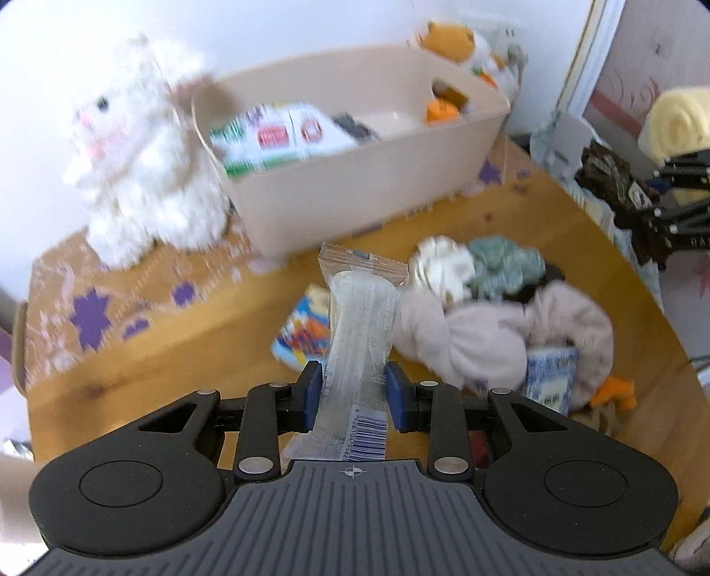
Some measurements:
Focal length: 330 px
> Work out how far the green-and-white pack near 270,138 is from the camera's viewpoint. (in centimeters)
21cm
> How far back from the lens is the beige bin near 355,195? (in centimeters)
26cm
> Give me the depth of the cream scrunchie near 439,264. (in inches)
10in
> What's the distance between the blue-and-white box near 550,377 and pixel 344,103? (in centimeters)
39cm
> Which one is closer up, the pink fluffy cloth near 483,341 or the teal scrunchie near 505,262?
the pink fluffy cloth
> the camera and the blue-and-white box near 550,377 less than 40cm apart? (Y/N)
Y
